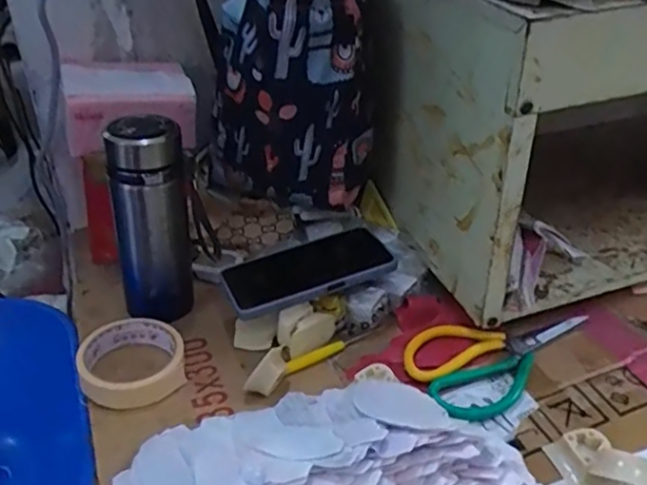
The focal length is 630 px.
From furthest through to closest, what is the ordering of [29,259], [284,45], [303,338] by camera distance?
1. [29,259]
2. [303,338]
3. [284,45]

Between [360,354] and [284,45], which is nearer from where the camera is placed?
[284,45]

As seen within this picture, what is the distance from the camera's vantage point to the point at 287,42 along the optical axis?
534 mm

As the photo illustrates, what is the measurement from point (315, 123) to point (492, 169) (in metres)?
0.17

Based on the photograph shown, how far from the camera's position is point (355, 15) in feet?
1.85

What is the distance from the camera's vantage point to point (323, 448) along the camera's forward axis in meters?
0.46

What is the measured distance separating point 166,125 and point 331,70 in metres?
0.16

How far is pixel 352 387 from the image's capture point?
1.797 feet

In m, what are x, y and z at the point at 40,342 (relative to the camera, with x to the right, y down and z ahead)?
(-0.343, 0.121, 0.768)

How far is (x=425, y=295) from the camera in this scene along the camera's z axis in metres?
0.65

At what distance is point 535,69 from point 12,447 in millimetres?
711

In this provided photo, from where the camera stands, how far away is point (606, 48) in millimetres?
458

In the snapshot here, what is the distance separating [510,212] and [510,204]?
0.01m

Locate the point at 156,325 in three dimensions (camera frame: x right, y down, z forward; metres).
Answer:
(-0.160, 0.080, 0.607)

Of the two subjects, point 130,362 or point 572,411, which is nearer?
point 572,411

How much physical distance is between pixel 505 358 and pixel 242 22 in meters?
0.39

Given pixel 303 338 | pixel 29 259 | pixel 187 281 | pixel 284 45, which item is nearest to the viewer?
pixel 284 45

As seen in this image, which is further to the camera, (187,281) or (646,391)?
(187,281)

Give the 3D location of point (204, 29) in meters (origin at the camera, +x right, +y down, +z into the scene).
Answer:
(-0.134, -0.239, 0.712)

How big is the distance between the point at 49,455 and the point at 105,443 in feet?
1.01

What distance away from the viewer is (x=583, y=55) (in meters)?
0.46

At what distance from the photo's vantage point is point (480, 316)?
580 mm

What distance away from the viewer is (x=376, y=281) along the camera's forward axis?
0.62m
